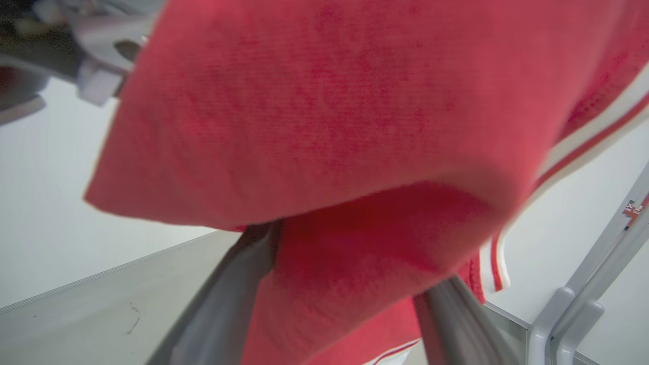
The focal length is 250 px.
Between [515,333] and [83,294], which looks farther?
[515,333]

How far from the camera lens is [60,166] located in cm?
47.2

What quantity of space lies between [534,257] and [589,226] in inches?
5.67

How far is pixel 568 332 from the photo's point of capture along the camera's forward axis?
1.959ft

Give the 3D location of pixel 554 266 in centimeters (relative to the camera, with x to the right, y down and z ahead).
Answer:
(59.9, 21.8, 61.6)

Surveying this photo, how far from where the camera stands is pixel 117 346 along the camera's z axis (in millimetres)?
526

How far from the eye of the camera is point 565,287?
60.5cm

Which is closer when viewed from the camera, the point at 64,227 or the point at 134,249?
the point at 64,227

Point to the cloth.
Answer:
(330, 126)

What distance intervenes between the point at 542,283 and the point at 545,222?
0.171 m

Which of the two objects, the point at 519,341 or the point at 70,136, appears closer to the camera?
the point at 70,136

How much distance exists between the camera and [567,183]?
0.574 m

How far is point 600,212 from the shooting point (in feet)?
1.780

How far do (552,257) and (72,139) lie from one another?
113.1 centimetres

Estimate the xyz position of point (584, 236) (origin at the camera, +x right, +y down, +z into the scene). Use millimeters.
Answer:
(631, 132, 569)

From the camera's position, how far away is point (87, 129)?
0.483 meters

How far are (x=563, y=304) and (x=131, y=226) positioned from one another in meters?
1.130

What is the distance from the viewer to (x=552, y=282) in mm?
624
